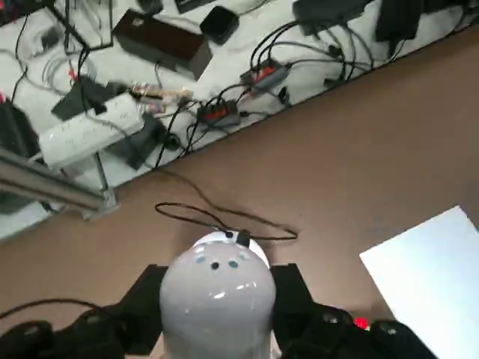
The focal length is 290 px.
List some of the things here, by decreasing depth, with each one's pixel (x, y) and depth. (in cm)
1. small black box: [221, 22]; 69.9 cm
2. dark brown box: [181, 51]; 64.8 cm
3. white power strip: [81, 137]; 58.2 cm
4. white paper sheet: [427, 274]; 52.0 cm
5. metal pole: [34, 181]; 44.5 cm

